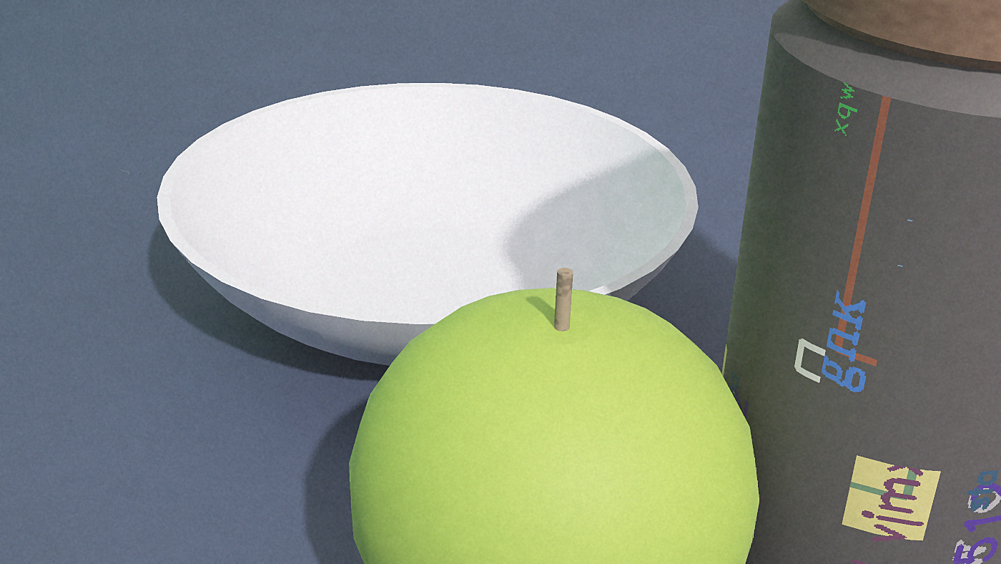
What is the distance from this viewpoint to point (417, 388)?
19.7 cm

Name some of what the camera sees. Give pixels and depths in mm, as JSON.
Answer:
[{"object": "bowl", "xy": [419, 207], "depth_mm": 361}]

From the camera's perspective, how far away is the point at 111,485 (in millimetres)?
261

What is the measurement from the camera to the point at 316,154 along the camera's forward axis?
14.05 inches

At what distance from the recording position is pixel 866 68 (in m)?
0.18

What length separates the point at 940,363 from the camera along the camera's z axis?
0.19 meters

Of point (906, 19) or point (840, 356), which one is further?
point (840, 356)

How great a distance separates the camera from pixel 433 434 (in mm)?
190

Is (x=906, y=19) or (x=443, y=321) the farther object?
(x=443, y=321)

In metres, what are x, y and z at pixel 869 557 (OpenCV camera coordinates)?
(0.063, 0.047, 0.212)

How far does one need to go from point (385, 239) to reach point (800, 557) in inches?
6.50

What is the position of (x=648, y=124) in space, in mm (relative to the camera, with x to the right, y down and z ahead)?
(51, -54, 432)

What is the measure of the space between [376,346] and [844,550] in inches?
4.16

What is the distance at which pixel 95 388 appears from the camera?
11.44 inches

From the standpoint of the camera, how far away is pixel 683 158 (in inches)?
16.10

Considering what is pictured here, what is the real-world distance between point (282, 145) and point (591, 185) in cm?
8.7

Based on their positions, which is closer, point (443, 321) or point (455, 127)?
point (443, 321)

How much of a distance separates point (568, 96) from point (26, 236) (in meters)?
0.19
